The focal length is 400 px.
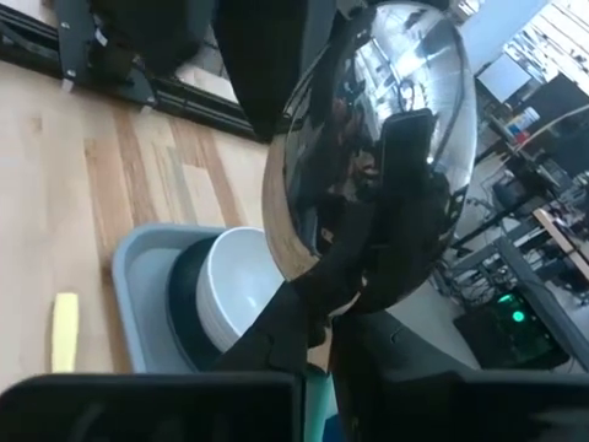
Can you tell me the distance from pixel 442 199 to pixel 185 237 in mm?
409

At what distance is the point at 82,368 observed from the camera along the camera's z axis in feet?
1.004

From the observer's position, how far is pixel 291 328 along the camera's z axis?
74 millimetres

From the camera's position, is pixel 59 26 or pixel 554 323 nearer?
pixel 59 26

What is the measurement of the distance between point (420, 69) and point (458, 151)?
0.052 ft

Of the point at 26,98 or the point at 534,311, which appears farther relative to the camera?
the point at 534,311

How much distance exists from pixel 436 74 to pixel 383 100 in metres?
0.011

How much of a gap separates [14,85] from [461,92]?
0.522 m

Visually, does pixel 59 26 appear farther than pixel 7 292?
Yes

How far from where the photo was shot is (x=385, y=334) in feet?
0.238

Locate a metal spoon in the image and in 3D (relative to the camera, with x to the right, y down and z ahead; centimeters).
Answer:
[371,136], at (1.3, -1.5, 7.0)

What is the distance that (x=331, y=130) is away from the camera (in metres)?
0.074

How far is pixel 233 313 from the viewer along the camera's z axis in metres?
0.420

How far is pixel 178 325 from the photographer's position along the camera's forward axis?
1.148ft

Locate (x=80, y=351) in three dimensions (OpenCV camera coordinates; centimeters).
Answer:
(-17.4, 10.6, 31.3)

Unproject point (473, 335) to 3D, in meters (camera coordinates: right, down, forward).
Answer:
(1.172, 0.757, 2.680)

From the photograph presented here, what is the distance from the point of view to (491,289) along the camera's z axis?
111.46 inches

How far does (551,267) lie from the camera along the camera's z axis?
2577 millimetres
